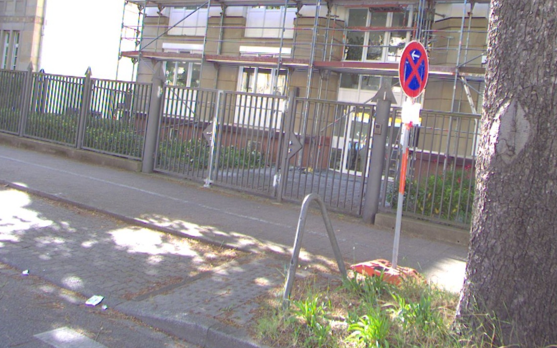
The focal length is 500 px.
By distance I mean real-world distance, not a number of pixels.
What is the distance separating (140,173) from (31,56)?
1628 cm

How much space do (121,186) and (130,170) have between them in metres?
2.13

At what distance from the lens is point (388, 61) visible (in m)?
16.0

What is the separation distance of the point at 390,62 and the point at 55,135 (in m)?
9.77

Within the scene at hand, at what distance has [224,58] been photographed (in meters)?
16.3

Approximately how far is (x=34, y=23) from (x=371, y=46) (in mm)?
16738

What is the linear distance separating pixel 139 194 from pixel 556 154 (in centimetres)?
710

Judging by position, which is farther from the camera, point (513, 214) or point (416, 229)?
point (416, 229)

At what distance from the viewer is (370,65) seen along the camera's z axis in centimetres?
1348

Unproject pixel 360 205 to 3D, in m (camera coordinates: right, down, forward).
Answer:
(1.71, 0.62, 10.23)

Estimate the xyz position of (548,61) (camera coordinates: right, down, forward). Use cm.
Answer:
(171, -68, 301)

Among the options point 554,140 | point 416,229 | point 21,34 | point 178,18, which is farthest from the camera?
point 21,34

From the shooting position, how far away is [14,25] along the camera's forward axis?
81.3 ft

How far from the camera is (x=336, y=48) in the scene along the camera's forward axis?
51.5 ft

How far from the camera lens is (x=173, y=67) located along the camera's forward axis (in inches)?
801

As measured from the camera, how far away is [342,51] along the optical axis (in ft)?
51.3

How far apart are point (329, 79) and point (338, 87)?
0.36 m

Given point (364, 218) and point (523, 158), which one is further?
point (364, 218)

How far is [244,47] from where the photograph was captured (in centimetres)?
1719

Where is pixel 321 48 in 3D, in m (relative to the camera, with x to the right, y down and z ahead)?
(1.40, -3.86, 15.62)

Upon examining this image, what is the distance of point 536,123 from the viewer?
3.05 metres

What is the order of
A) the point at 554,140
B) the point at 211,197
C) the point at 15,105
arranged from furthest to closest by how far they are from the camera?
the point at 15,105, the point at 211,197, the point at 554,140

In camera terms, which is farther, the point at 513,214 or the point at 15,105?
the point at 15,105
